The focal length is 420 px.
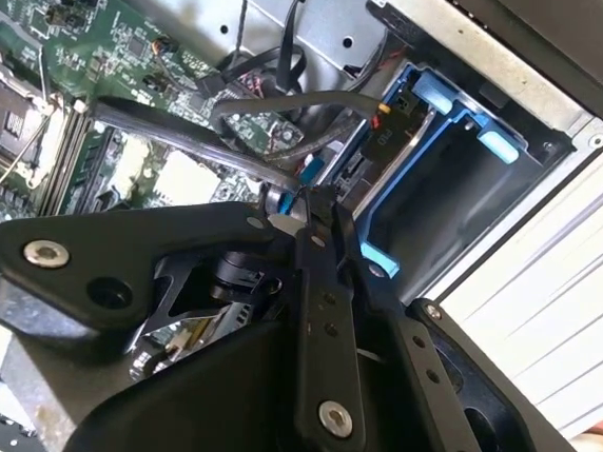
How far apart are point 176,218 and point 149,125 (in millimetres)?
82

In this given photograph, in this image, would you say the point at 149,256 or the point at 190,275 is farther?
the point at 190,275

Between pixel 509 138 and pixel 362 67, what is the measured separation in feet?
0.295

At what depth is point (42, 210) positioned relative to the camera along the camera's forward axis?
0.386m

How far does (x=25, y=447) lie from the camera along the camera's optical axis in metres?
0.332

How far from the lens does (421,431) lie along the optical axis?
6.8cm

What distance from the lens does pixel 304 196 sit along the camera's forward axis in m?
0.144

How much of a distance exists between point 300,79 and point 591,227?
25.0 centimetres

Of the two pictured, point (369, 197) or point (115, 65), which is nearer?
point (369, 197)

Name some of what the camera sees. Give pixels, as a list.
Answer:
- black disk wire (290, 200)

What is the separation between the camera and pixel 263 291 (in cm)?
10.9

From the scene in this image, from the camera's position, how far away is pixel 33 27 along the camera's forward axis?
326mm

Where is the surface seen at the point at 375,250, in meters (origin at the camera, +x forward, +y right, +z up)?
(0.191, 0.034, -0.011)

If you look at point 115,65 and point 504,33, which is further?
point 115,65

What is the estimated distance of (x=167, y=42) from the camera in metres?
0.303

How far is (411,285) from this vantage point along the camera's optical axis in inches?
8.22

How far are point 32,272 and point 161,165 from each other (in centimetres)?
30.1

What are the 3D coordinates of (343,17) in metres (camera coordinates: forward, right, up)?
(0.208, 0.021, 0.104)
